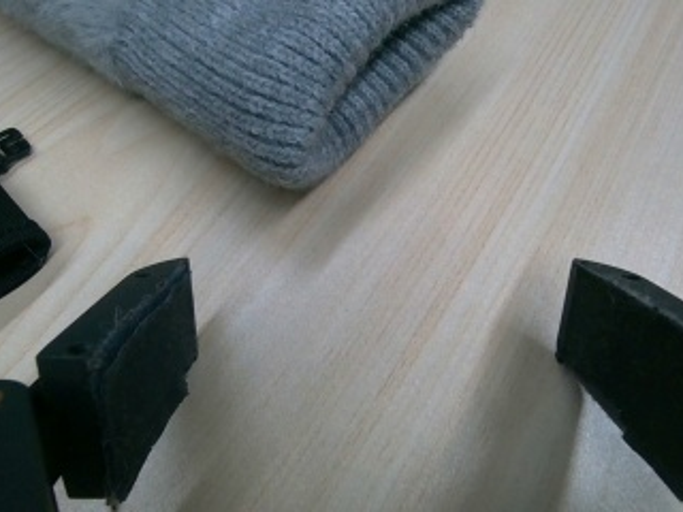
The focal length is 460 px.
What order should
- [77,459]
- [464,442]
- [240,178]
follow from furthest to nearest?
[240,178], [464,442], [77,459]

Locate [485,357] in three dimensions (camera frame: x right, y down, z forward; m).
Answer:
(0.032, 0.023, 0.104)

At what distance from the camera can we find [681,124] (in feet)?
0.45

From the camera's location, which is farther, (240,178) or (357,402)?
(240,178)

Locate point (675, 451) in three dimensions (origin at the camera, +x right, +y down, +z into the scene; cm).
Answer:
(4.8, 2.8, 6.7)

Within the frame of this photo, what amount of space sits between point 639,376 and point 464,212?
0.196 feet

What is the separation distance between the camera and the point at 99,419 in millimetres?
60

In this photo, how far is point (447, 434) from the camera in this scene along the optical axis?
0.317 ft

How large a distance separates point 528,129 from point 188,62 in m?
0.10

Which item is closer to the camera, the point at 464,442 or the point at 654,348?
the point at 654,348

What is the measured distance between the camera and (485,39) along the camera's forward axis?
15.4 cm

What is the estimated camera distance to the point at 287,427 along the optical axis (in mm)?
97

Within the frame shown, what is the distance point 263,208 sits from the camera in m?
0.12

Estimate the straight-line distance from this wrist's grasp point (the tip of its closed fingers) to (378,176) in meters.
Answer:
0.03

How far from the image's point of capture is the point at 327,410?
0.322ft

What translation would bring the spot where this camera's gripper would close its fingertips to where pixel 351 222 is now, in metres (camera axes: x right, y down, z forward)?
(-0.006, -0.016, 0.006)

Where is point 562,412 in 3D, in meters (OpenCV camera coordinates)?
(0.047, 0.034, 0.099)

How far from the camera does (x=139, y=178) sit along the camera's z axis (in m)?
0.12

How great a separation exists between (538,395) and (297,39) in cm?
9.1

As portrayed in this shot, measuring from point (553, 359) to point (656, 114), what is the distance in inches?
3.46

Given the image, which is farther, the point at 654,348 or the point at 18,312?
the point at 18,312

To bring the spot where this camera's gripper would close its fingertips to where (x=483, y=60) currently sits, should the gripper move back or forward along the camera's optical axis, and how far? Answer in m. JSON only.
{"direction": "forward", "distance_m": 0.035}

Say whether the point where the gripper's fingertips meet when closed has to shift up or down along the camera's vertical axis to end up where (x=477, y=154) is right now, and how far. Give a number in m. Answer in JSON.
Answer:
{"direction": "up", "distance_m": 0.036}

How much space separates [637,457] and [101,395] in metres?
0.10

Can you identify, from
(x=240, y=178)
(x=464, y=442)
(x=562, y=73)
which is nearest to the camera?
(x=464, y=442)

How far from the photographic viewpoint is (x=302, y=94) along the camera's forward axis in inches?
3.74

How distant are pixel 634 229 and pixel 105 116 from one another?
0.15 m
